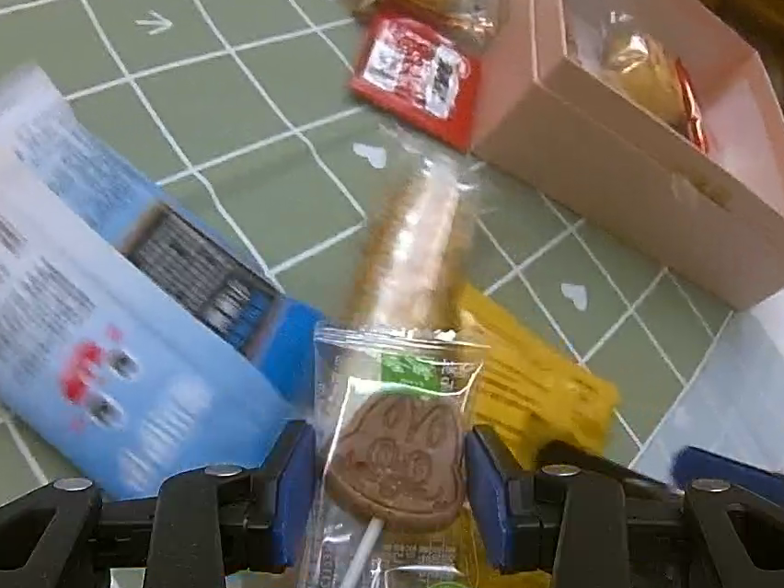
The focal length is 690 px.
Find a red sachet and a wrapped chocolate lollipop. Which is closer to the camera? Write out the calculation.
Red sachet: at (419, 74), depth ≈ 32.2 cm
Wrapped chocolate lollipop: at (396, 462), depth ≈ 14.4 cm
Comparison: 14.4 < 32.2
Answer: wrapped chocolate lollipop
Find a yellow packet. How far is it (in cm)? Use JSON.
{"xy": [531, 393], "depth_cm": 24.8}
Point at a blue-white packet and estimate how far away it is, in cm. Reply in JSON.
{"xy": [77, 274], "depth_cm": 17.8}
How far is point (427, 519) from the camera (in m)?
0.14
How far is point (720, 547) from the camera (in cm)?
7.4
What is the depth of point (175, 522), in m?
0.08
